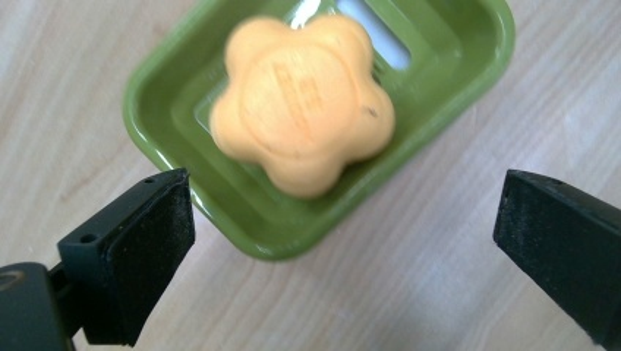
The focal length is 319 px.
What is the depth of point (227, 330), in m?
0.163
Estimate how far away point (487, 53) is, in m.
0.111
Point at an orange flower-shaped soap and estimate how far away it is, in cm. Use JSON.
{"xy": [305, 110], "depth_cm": 10.0}
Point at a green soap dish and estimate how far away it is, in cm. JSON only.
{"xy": [168, 116], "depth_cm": 12.9}
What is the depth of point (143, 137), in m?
0.116
